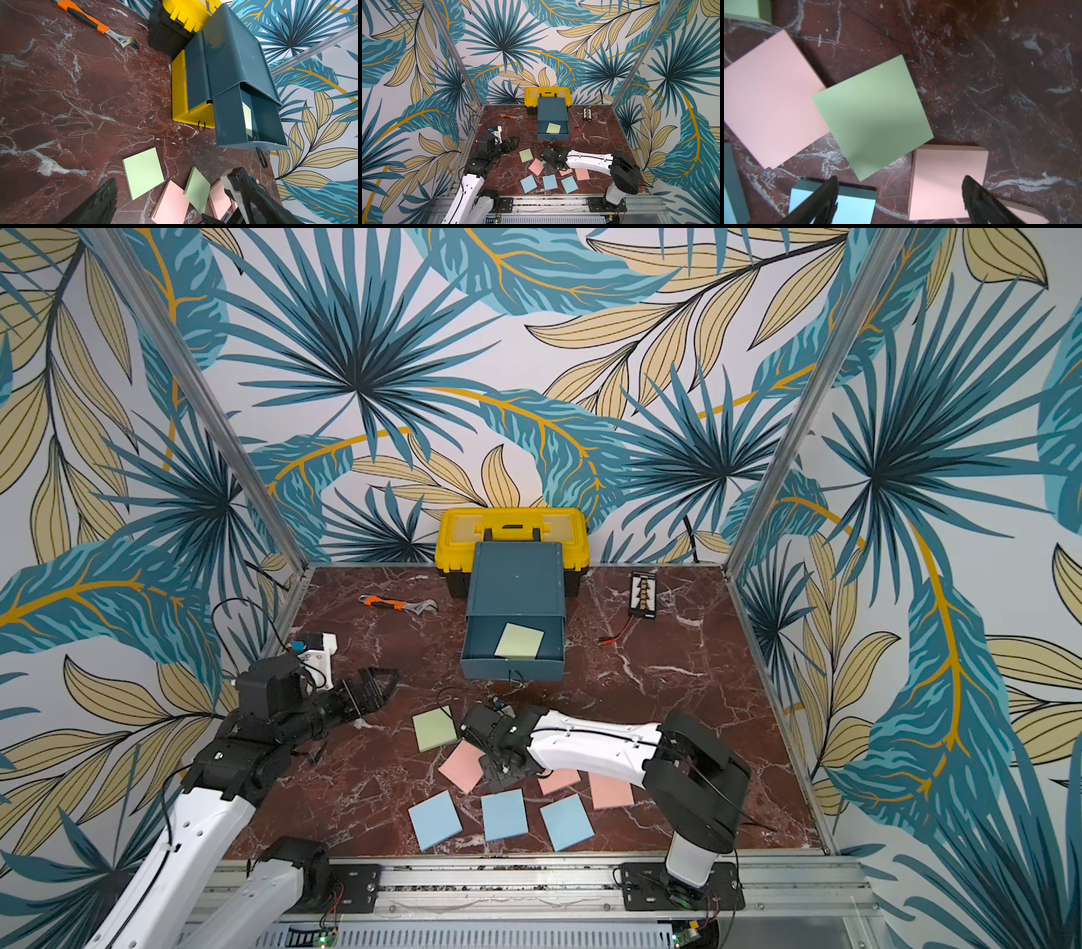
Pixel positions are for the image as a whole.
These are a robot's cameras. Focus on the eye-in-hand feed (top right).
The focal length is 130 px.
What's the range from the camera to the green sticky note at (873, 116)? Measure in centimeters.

10.8cm

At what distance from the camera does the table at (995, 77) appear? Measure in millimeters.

129mm

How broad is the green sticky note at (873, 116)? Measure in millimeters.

78mm

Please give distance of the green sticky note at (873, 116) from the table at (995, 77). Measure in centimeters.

12.8cm

